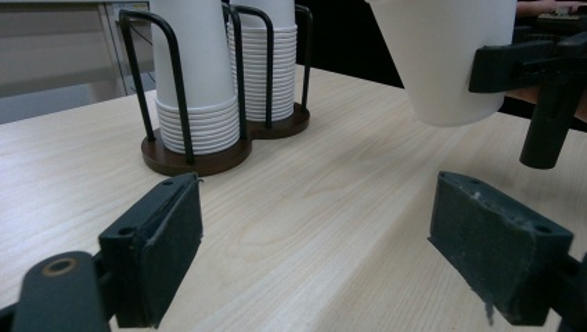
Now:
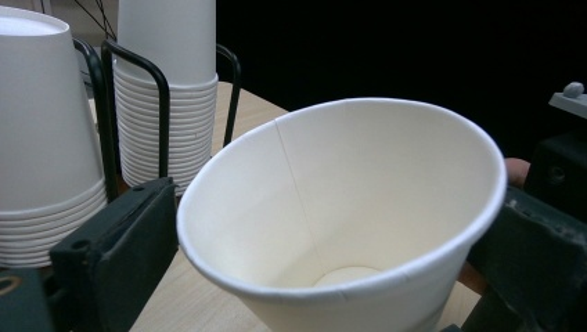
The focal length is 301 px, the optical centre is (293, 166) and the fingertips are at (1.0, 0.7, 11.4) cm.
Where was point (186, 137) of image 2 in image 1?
[281, 70]
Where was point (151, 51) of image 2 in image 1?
[258, 6]
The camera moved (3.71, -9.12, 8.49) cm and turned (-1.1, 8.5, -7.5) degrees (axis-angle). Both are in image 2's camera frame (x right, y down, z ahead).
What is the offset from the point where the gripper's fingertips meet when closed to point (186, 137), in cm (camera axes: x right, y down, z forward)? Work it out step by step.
Match in image 1: (281, 70)
Lens distortion: small
Corrected for the turn = (281, 70) rotated by (1.1, -8.5, 7.5) degrees = (249, 58)
Disparity in y = 58 − 137 = -79 px
Pixels from centre = 58 − 166 = -108 px
Depth = (focal length × move down − pixels from centre × move ahead) / disparity = (301 × (-9.12) − (-108) × 8.49) / (-79) = (-2745.12 − (-916.92)) / (-79) = -1828.2 / (-79) = 23.1 cm
Right of the camera = (x − centre x) × depth / focal length = (186 − 293) × 23.1 / 301 = -8.2 cm
Down from the camera = (y − centre y) × depth / focal length = (137 − 166) × 23.1 / 301 = -2.2 cm
From the fingertips = (right, down, depth) − fingertips = (-8.2, -2.2, 23.1) − (1.0, 0.7, 11.4) = (-9.2, -2.9, 11.7) cm
Would closing now pinch that exact spot? no
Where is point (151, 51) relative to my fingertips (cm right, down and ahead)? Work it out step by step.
Match in image 1: (258, 6)
Lens distortion: small
Corrected for the turn = (258, 6) rotated by (1.1, -8.5, 7.5) degrees = (234, -12)
Disparity in x = 234 − 151 = 83 px
Pixels from centre = 234 − 293 = -59 px
Depth = (focal length × move right − pixels from centre × move ahead) / disparity = (301 × 3.71 − (-59) × 8.49) / 83 = (1116.71 − (-500.91)) / 83 = 1617.62 / 83 = 19.5 cm
Right of the camera = (x − centre x) × depth / focal length = (151 − 293) × 19.5 / 301 = -9.2 cm
Down from the camera = (y − centre y) × depth / focal length = (51 − 166) × 19.5 / 301 = -7.5 cm
From the fingertips = (right, down, depth) − fingertips = (-9.2, -7.5, 19.5) − (1.0, 0.7, 11.4) = (-10.2, -8.2, 8.1) cm
Would closing now pinch that exact spot? no
